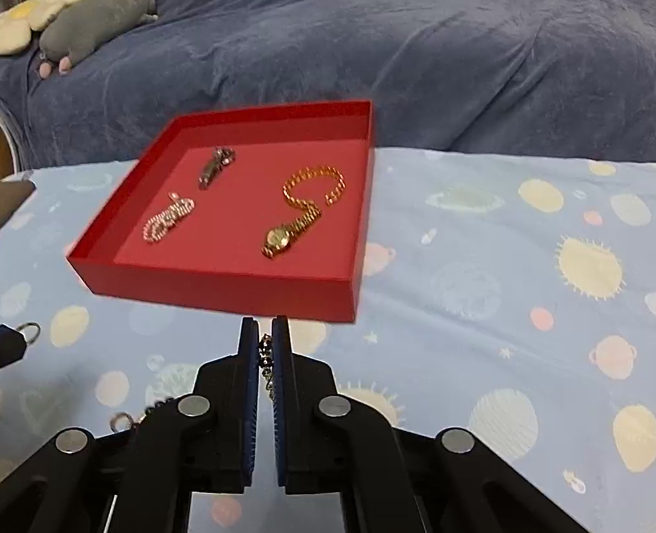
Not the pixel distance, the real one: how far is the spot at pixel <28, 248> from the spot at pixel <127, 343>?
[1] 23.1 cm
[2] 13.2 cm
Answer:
[1]
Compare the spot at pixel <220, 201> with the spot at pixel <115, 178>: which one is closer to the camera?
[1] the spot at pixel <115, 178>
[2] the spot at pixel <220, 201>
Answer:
[2]
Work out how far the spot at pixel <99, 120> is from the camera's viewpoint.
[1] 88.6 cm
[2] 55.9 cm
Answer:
[1]
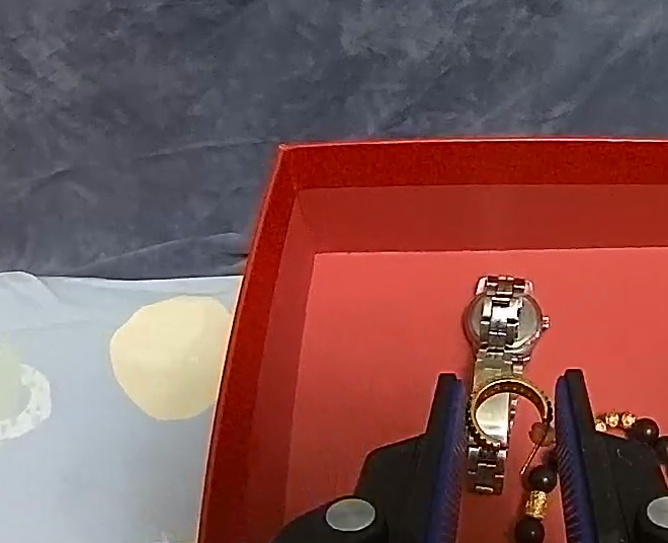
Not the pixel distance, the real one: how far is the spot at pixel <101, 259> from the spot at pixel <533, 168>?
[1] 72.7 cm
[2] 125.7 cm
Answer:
[1]
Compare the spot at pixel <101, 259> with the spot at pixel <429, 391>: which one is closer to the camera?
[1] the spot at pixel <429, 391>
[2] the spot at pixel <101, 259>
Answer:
[1]
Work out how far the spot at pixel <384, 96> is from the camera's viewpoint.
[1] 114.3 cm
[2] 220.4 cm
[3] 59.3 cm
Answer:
[3]
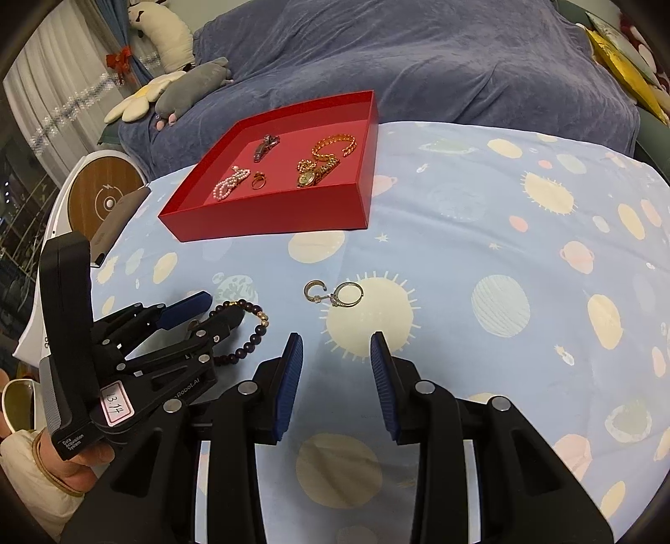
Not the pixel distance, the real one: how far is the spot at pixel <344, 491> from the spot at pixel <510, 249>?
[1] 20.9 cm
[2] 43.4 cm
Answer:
[1]
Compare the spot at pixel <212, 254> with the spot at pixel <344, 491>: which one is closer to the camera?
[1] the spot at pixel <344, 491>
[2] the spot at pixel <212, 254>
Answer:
[1]
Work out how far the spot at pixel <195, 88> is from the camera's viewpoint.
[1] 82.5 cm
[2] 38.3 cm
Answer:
[1]
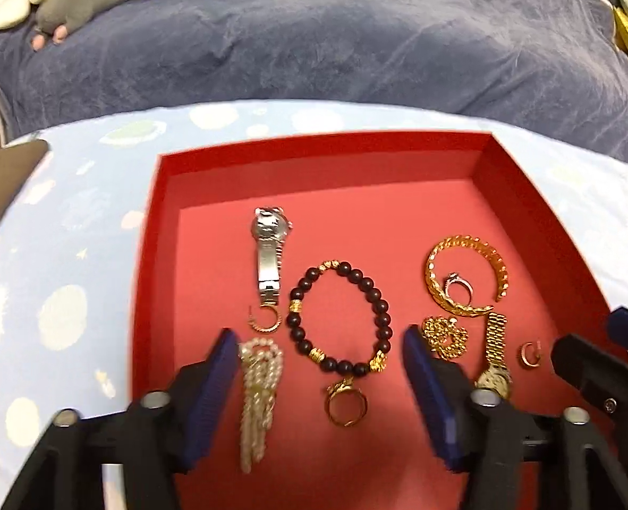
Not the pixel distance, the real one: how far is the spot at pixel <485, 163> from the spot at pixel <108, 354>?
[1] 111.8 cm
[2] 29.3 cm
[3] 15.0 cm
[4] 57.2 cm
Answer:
[2]
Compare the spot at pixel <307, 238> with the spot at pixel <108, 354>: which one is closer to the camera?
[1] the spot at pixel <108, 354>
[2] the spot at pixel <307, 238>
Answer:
[1]
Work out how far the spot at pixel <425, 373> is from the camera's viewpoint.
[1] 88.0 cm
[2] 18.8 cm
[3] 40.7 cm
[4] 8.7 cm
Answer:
[4]
